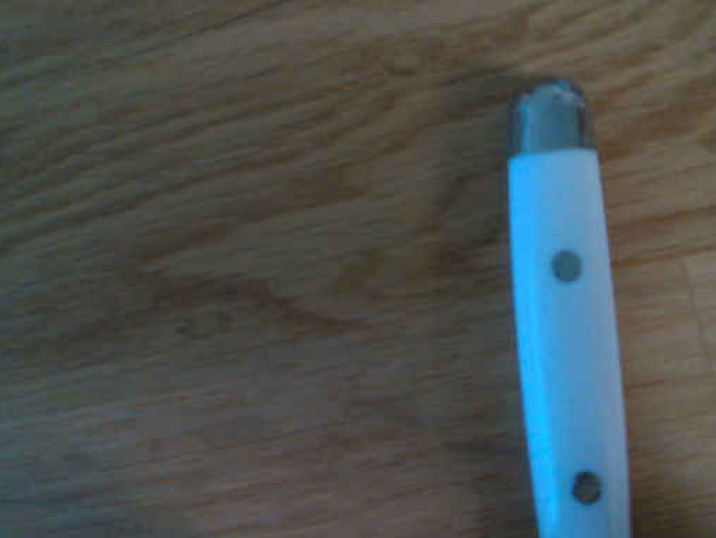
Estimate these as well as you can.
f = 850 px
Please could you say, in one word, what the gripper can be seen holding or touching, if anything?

Nothing

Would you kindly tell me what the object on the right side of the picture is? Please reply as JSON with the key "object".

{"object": "white handle with two round rivets and a metallic end cap"}

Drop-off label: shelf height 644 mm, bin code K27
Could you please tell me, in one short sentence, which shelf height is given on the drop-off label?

The shelf height on the label is 644 mm.

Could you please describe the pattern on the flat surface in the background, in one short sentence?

The surface has a streaky brown wood-grain pattern.

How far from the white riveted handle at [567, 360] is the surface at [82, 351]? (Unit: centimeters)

8.1

